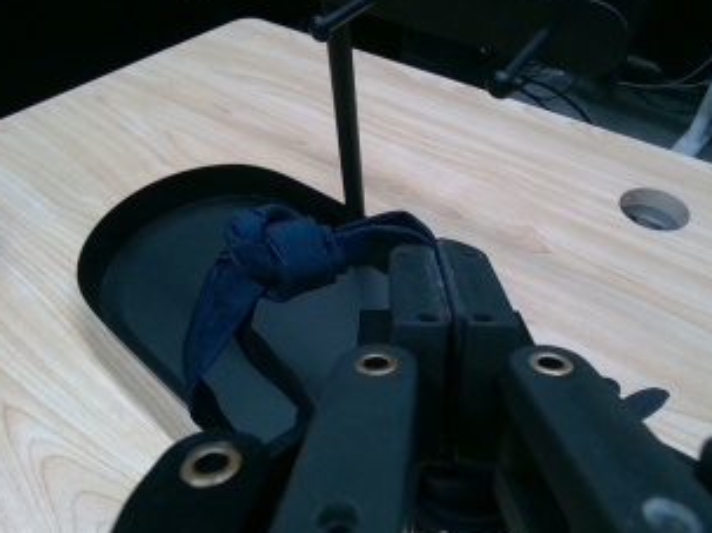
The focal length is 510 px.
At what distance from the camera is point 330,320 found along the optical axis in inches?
12.31

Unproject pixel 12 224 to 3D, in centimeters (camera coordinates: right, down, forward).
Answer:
(-26.0, -3.2, 40.6)

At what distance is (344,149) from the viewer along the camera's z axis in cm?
27.6

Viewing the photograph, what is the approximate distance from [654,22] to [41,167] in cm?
195.3

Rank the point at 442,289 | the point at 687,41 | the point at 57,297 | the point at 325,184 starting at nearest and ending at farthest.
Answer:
the point at 442,289 → the point at 57,297 → the point at 325,184 → the point at 687,41

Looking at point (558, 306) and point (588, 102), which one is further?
point (588, 102)

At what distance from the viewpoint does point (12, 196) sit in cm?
43.2

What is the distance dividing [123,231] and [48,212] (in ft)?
0.29

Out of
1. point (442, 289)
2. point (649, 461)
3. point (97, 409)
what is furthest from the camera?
point (97, 409)

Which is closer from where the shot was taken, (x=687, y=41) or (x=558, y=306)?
(x=558, y=306)

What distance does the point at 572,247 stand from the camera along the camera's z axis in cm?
34.2

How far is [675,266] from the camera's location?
0.32 metres

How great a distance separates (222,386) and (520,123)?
342mm

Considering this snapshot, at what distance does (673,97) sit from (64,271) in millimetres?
1943

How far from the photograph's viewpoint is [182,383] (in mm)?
292

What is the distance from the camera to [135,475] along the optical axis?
259mm

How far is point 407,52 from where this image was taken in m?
1.67

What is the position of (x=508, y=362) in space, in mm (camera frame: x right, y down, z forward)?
(22, 14, 73)

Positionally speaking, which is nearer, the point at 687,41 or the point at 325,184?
the point at 325,184

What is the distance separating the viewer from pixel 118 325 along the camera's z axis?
32.3 centimetres

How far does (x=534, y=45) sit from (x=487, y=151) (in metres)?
0.28

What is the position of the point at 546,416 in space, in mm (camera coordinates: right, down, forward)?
(23, 18, 61)

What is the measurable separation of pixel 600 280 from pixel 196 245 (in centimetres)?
27.6
